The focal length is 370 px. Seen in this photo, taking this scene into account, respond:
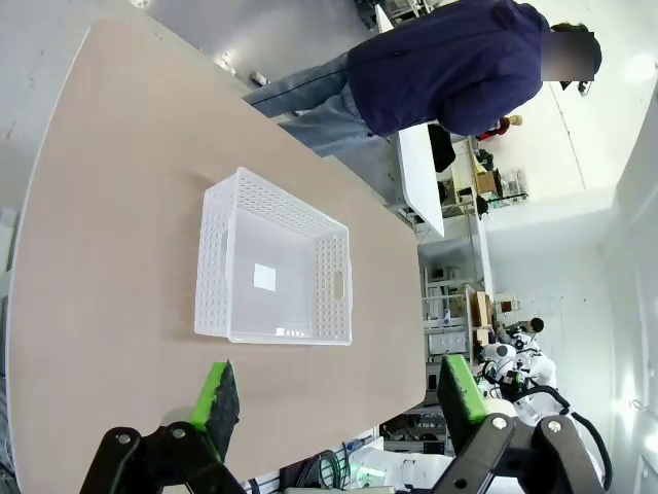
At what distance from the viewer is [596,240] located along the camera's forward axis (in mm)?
3587

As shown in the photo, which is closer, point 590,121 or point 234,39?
point 234,39

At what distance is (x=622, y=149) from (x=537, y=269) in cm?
177.7

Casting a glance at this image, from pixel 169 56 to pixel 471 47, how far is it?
2.622ft

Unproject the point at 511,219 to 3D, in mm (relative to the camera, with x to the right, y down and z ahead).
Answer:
(2167, -402, 3863)

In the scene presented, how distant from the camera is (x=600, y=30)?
3.011m

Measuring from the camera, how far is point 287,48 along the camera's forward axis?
250.0 cm

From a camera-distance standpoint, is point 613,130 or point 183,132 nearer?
point 183,132

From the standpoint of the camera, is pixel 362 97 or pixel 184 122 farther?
pixel 362 97

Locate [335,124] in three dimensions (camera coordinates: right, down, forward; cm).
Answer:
(4.9, -44.2, 120.8)

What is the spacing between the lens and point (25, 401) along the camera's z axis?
252 mm

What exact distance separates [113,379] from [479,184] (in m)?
4.067

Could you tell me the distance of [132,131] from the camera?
42.8cm

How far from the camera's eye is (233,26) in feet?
6.377

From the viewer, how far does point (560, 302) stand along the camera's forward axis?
369.5cm

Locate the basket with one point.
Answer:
(269,327)

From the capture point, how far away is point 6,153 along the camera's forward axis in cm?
88.9

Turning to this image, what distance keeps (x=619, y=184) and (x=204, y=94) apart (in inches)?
172.07
